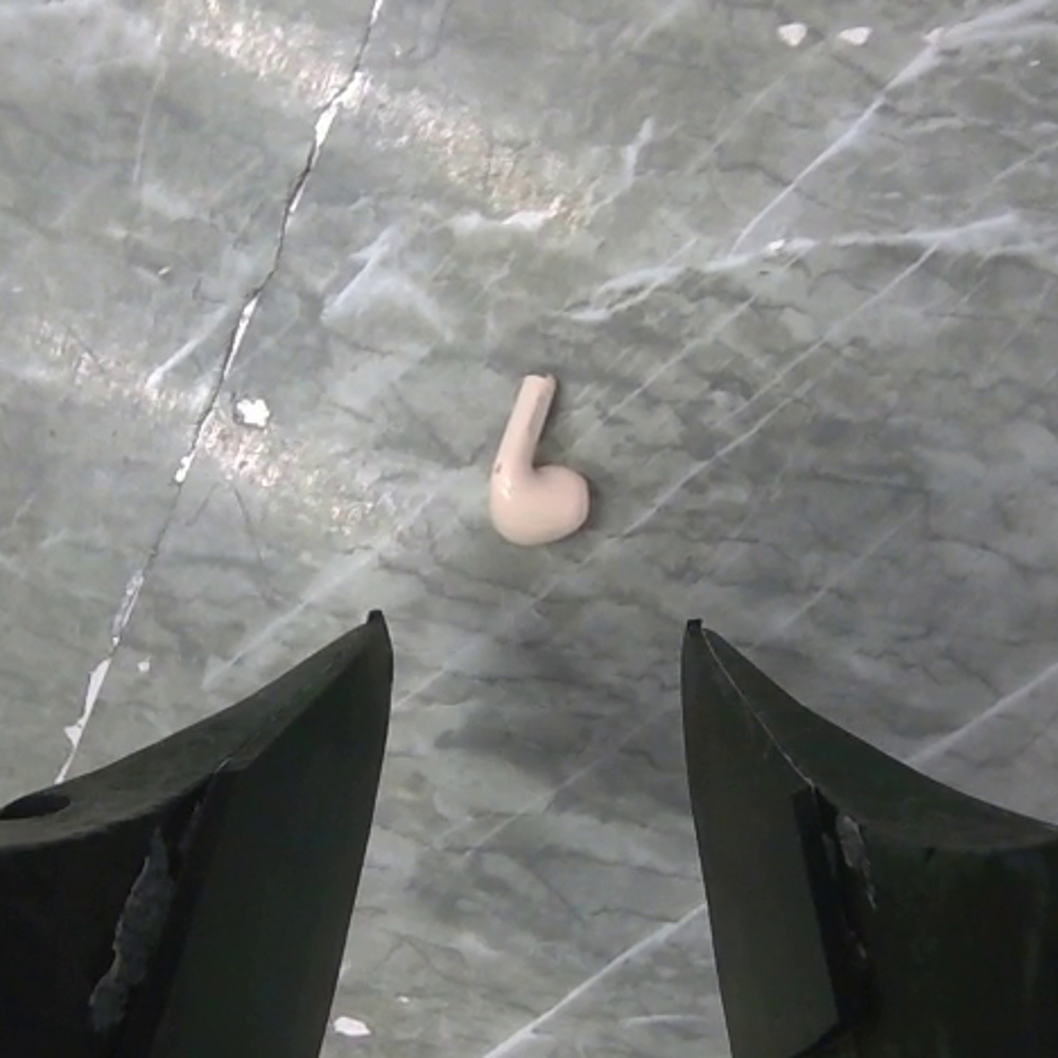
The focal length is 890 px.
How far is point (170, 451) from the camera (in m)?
0.180
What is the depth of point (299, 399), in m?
0.175
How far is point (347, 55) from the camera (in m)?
0.161
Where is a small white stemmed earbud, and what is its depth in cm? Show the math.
Position in the image: (539, 503)
Edges: (511, 412), (552, 542)
Apparent span = √((552 - 511)² + (542 - 412)²) = 136 px
Actual span ≈ 2.6 cm
Depth = focal length · actual span / apparent span = 890 · 2.6 / 136 = 17.0 cm
